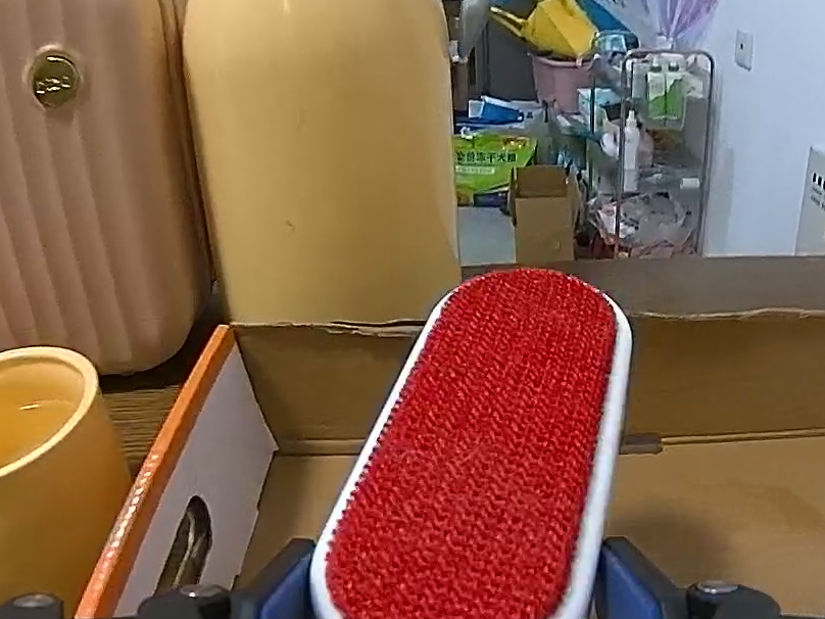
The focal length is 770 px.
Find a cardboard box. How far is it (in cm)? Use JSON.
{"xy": [541, 194], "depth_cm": 206.8}
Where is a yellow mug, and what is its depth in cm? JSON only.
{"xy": [42, 476], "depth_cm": 23.5}
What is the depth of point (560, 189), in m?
2.085
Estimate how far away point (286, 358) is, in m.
0.322
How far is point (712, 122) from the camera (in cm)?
186.7
